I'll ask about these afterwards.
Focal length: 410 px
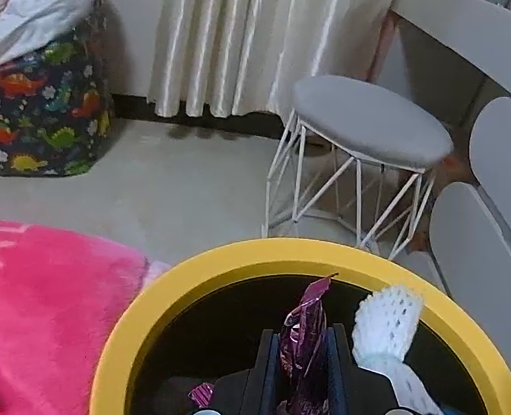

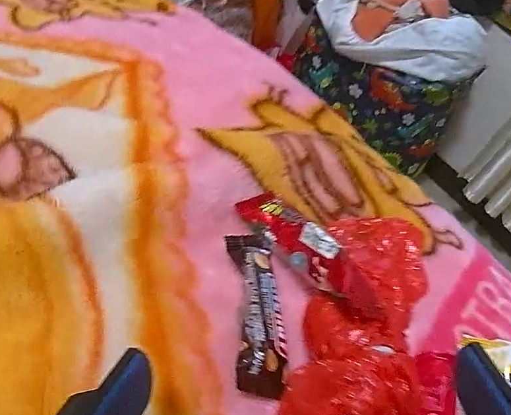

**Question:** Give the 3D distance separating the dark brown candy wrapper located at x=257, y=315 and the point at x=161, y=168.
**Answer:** 4.0 inches

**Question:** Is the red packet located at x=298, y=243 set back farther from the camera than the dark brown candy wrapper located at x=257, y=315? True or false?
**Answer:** true

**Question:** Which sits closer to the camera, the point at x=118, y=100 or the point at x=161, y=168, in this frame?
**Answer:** the point at x=161, y=168

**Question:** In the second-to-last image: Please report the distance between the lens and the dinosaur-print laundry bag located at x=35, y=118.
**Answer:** 37.8 inches

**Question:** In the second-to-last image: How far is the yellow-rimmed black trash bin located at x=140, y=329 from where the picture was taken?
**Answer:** 8.6 inches

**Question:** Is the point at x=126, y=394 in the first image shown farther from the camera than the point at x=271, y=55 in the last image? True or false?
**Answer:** false

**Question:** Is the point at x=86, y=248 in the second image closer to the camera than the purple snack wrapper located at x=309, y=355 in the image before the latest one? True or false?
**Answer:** false

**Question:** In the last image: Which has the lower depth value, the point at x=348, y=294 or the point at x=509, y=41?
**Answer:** the point at x=348, y=294

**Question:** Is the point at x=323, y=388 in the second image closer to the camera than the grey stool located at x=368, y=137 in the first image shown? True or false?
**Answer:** true

